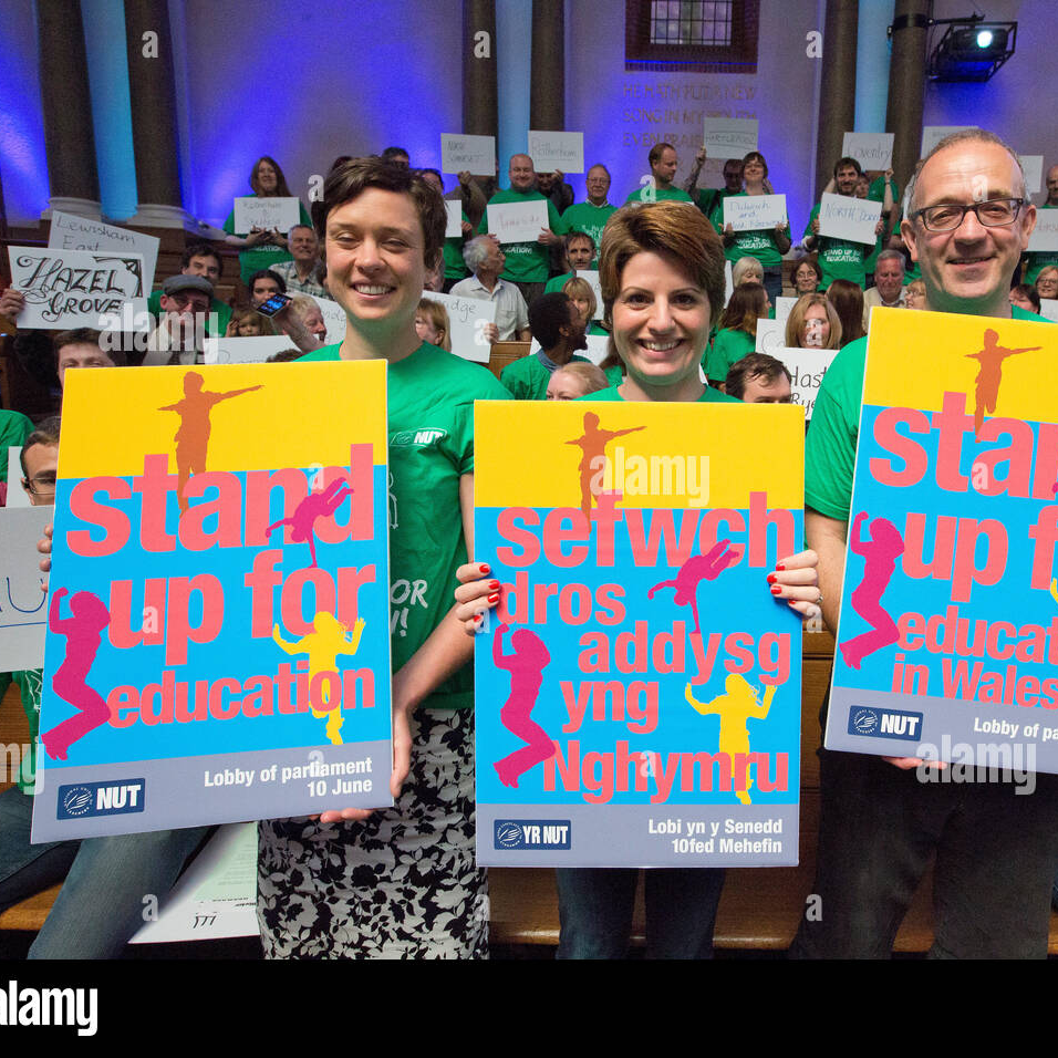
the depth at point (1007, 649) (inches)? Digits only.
44.8
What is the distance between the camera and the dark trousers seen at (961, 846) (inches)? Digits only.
51.7
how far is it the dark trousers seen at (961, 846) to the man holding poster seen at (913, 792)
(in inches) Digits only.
4.8
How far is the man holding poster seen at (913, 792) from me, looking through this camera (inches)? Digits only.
50.4
